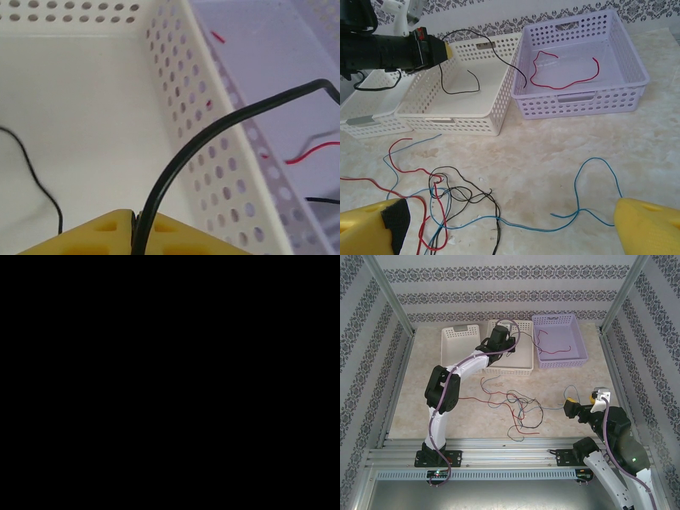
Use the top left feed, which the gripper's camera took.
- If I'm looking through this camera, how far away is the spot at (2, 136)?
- 9.3 inches
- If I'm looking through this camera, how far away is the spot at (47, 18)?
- 10.8 inches
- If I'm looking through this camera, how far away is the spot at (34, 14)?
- 10.4 inches
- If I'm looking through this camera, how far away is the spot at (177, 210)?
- 10.4 inches
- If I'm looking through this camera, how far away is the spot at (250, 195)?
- 8.3 inches
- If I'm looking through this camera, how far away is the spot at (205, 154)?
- 9.8 inches
